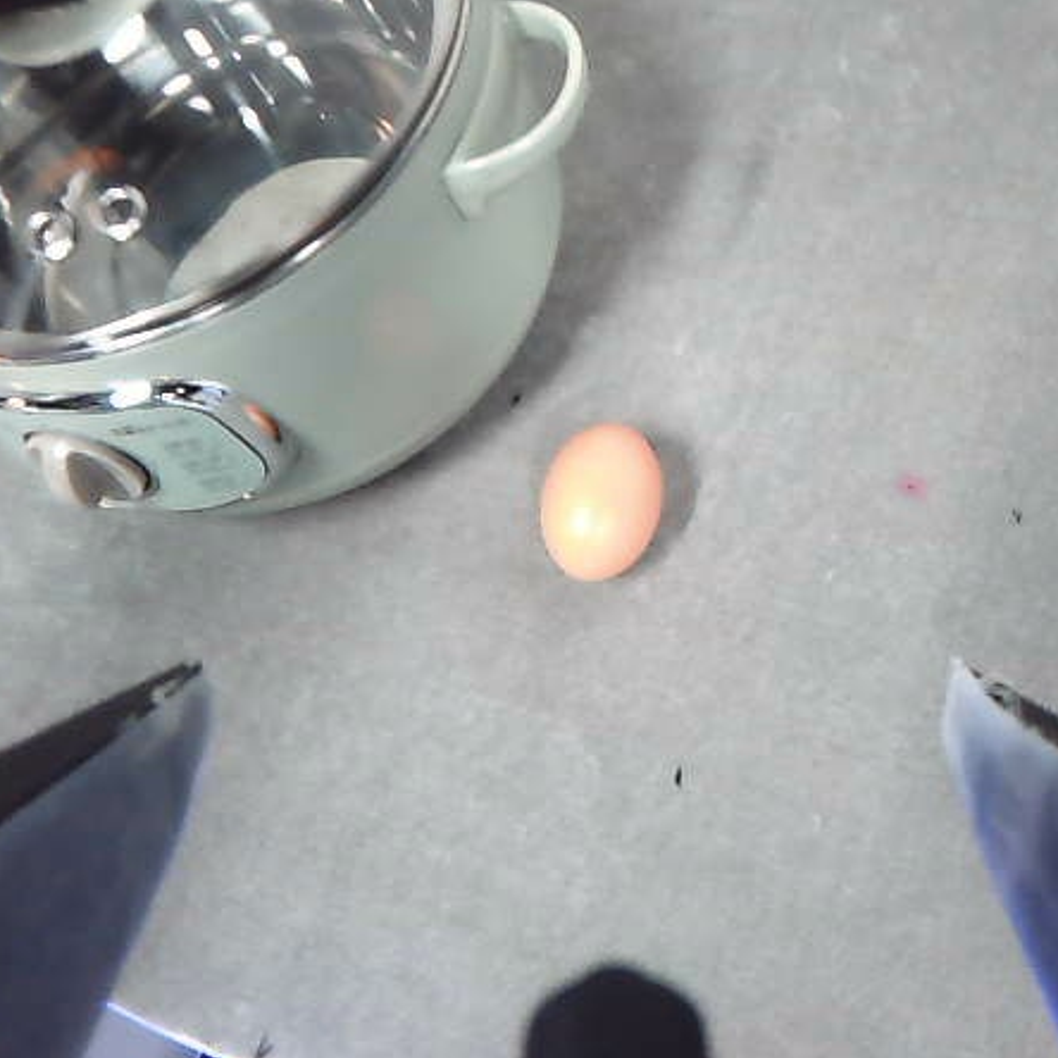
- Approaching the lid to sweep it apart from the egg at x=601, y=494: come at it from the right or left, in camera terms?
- right
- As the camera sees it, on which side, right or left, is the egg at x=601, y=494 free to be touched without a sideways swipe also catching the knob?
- right
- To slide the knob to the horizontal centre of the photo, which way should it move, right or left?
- right
